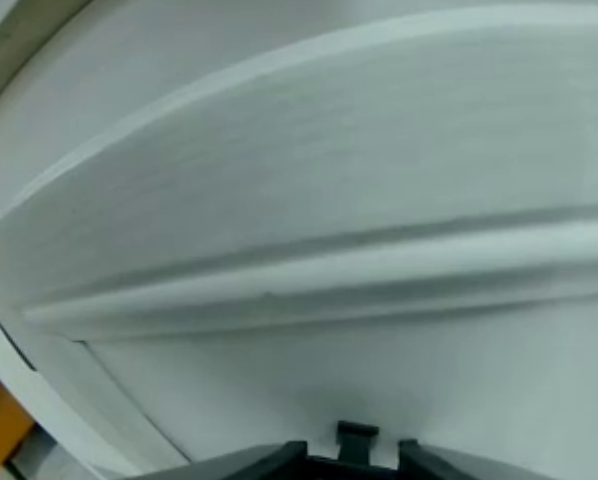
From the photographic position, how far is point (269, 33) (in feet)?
0.413

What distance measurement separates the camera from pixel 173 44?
13.9 cm

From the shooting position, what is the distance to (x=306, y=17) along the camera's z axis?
11.9 centimetres

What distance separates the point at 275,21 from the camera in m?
0.123

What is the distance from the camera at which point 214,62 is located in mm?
138

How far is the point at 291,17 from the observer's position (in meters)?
0.120

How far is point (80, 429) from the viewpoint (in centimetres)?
40.3
